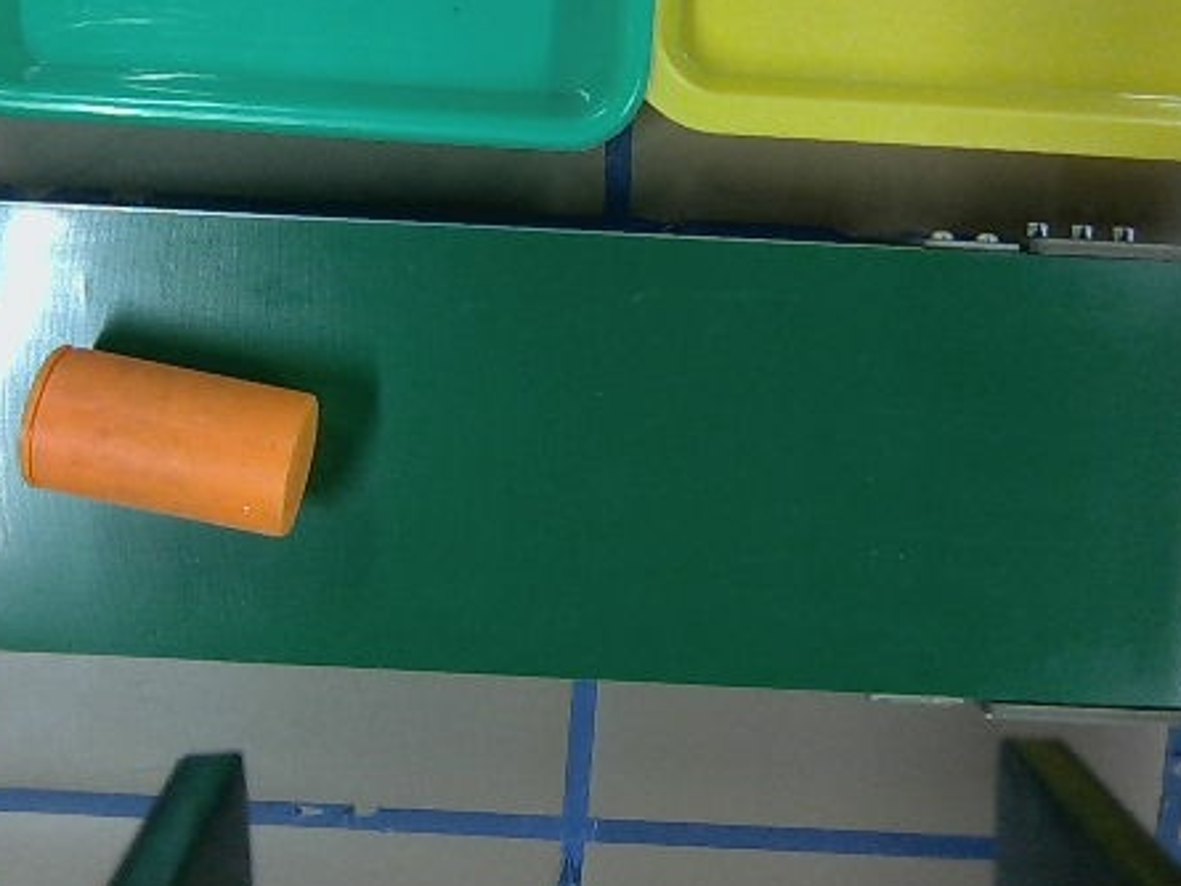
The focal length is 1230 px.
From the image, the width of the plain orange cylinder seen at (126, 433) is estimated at 4 centimeters.
